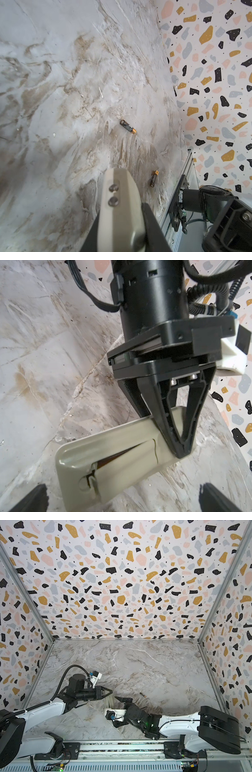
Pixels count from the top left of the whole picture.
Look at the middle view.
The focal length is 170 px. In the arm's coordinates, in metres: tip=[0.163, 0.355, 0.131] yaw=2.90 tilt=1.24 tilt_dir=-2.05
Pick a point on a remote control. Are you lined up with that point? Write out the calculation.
Remote control: at (114, 458)
Where the gripper would land if lowered straight down: (94, 502)
Error right in the image ≈ 0.005 m
Error up in the image ≈ 0.025 m
Image right, in the arm's axes = (cos(yaw), sin(yaw)) = (cos(2.90), sin(2.90)) = (-0.971, 0.239)
Image up, in the arm's axes = (-sin(yaw), cos(yaw)) = (-0.239, -0.971)
Move = error right × image right + error up × image up = 0.005 × (-0.971, 0.239) + 0.025 × (-0.239, -0.971) = (-0.011, -0.023) m
Target = tip + move = (0.163, 0.355) + (-0.011, -0.023) = (0.152, 0.332) m
Length of the move = √((-0.011)² + (-0.023)²) = 0.025 m
Lined up (within 0.02 m)? 0.025 ≥ 0.02, so no
